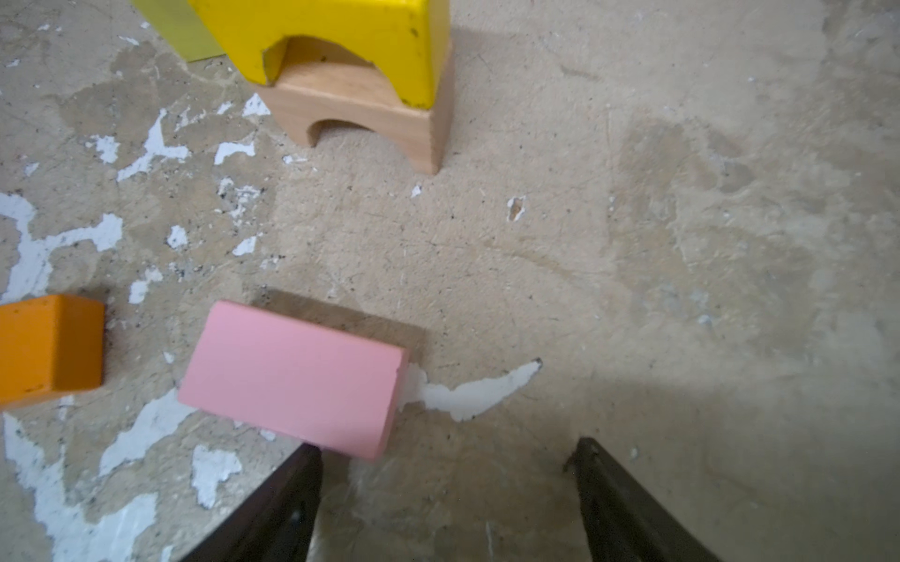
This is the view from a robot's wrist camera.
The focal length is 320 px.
Input: what length is the pink block located at 301,379
Use centimetres.
Output: 6.0
Input: What's the range from the camera to the yellow arch block located at 395,33? Use centimetres.
Output: 7.2
Input: Length of the straight line joining the pink block located at 301,379 and the yellow arch block located at 395,33? Use centimetres.
Output: 8.5
